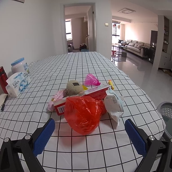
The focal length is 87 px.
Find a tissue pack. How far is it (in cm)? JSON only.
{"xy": [18, 83], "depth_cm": 36.3}
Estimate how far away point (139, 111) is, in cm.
27.7
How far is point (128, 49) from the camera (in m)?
4.56
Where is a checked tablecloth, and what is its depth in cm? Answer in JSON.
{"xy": [75, 148], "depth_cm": 19.0}
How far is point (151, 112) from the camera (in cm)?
26.6
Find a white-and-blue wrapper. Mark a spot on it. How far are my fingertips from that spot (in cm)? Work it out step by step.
Where the fingertips would meet: pixel (89, 117), depth ≈ 13.1 cm
White-and-blue wrapper: pixel (114, 106), depth ≈ 23.3 cm
Forward = object depth - fingertip depth = 23.3 - 13.1 = 10.2 cm
Right of the fingertips ≈ 6.9 cm
Down from the fingertips ≈ -0.3 cm
Distance = √(forward² + right² + down²) = √(10.2² + 6.9² + (-0.3)²) = 12.3 cm
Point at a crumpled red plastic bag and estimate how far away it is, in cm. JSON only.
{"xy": [83, 115], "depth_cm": 17.9}
